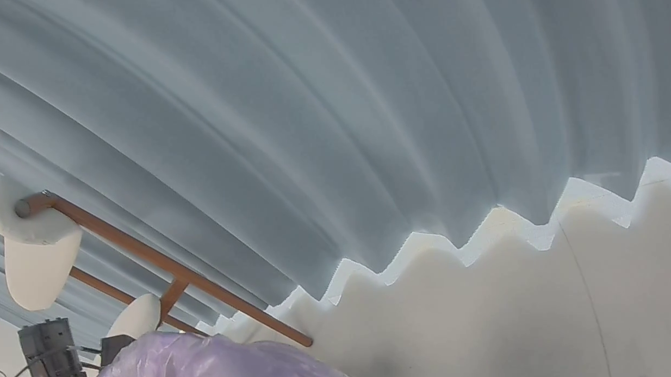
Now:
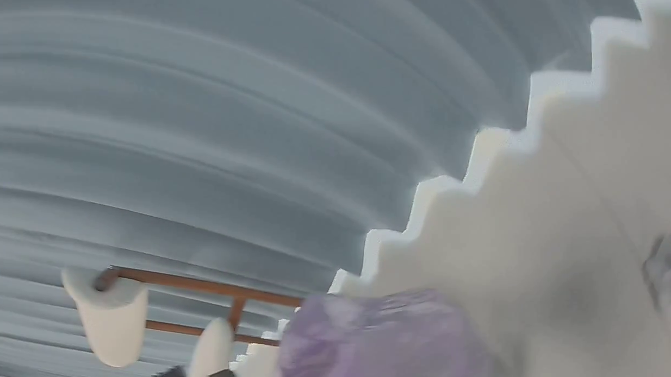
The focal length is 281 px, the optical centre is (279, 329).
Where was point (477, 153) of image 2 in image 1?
[485, 227]
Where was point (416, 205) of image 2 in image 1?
[402, 251]
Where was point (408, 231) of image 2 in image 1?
[383, 275]
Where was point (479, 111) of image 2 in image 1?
[507, 186]
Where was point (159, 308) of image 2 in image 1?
[94, 257]
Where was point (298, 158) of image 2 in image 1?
[305, 153]
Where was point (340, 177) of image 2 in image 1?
[339, 192]
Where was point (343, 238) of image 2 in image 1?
[315, 255]
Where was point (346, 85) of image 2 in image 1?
[394, 96]
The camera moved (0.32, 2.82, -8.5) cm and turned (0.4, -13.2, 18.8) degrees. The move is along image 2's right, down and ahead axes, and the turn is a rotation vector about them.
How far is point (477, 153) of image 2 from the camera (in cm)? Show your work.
Same point in image 1: (485, 227)
Lens distortion: too large to triangulate
Depth by eye ≈ 48.2 cm
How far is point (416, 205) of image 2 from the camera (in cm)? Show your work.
Same point in image 1: (402, 251)
Lens distortion: too large to triangulate
Depth by eye ≈ 65.0 cm
